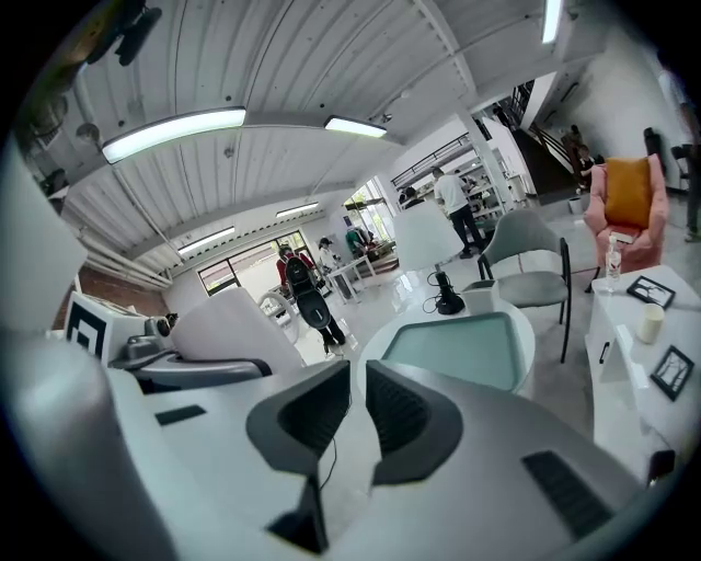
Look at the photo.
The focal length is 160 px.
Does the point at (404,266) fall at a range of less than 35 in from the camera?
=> Yes.
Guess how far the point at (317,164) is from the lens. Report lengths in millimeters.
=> Looks like 2806 mm.
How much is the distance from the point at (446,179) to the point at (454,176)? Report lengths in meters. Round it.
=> Around 0.13 m.
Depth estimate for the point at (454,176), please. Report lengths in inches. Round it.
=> 86 in, roughly.
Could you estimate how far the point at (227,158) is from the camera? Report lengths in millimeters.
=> 1547 mm from the camera.
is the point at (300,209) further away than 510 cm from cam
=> No.
